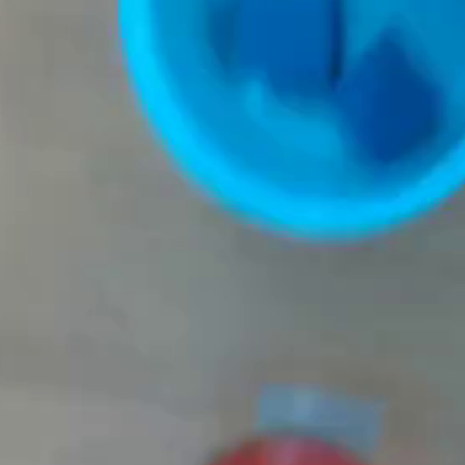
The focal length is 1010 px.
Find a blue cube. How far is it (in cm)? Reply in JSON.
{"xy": [386, 98], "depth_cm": 28.8}
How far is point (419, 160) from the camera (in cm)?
27.2
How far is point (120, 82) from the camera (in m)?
0.324
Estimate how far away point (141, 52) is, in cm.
24.4
